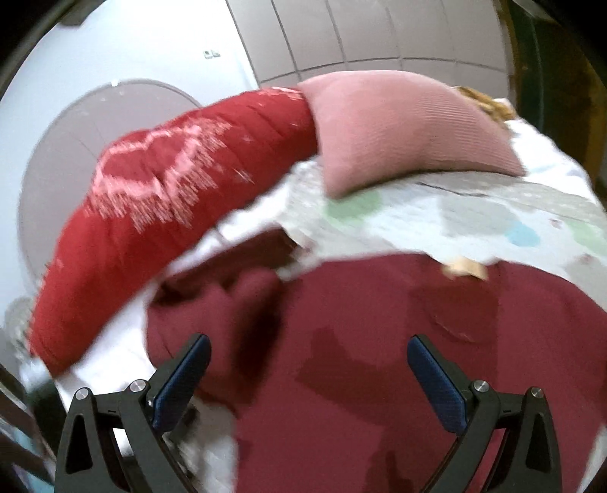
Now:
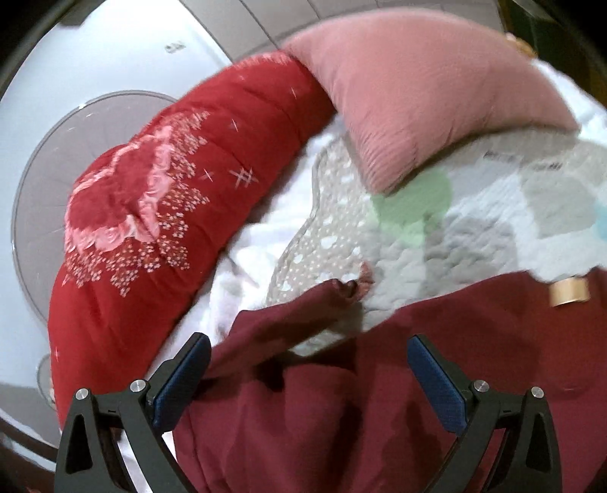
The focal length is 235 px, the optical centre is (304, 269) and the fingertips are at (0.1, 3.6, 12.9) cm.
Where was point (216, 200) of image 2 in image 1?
[222, 187]
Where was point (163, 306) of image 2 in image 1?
[163, 249]
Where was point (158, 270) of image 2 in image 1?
[168, 223]
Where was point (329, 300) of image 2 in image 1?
[277, 241]
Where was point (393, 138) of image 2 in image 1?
[344, 163]
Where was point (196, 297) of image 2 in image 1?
[186, 250]
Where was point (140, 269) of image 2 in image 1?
[156, 217]
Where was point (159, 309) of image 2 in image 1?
[159, 250]
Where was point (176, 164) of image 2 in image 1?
[200, 155]
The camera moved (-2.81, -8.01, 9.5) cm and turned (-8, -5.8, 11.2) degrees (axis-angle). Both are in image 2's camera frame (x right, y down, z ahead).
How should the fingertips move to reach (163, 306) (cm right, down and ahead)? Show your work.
Same point in image 1: (163, 249)
Lens distortion: large, but it mostly cancels out here
Corrected for the turn = (163, 249) rotated by (8, 5.8, -11.2) degrees = (188, 242)
Parallax in y = 242 - 306 = -64 px
Pixels from centre = 242 - 269 = -27 px
Depth = (focal length × move down - pixels from centre × move ahead) / parallax = (235 × (-8.01) - (-27) × 9.5) / (-64) = (-1882.35 - (-256.5)) / (-64) = -1625.85 / (-64) = 25.4 cm
Right of the camera ≈ -17.7 cm
Down from the camera ≈ 4.6 cm
From the fingertips = (right, down, depth) - fingertips = (-17.7, 4.6, 25.4) - (0.1, 3.6, 12.9) = (-17.8, 1.0, 12.5) cm
Would the fingertips close on that exact spot? no
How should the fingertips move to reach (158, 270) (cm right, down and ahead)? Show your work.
Same point in image 1: (168, 223)
Lens distortion: too large to triangulate
Depth by eye ≈ 23.0 cm
Right of the camera ≈ -16.7 cm
Down from the camera ≈ 0.1 cm
From the fingertips = (right, down, depth) - fingertips = (-16.7, 0.1, 23.0) - (0.1, 3.6, 12.9) = (-16.8, -3.5, 10.1) cm
Would the fingertips close on that exact spot? no
